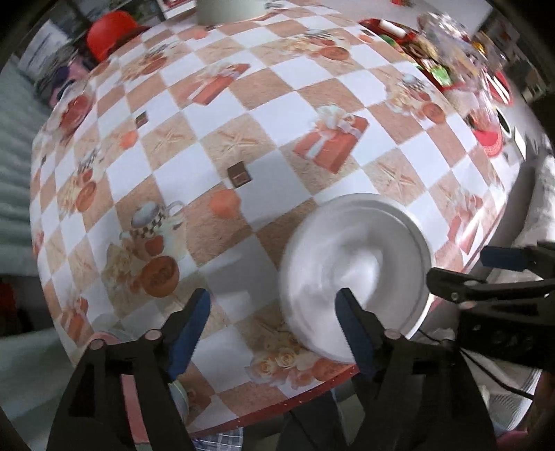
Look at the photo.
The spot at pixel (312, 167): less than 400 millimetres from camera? Yes.
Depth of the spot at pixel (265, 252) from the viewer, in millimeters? 198
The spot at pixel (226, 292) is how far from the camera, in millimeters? 195
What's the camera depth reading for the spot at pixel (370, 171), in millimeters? 204
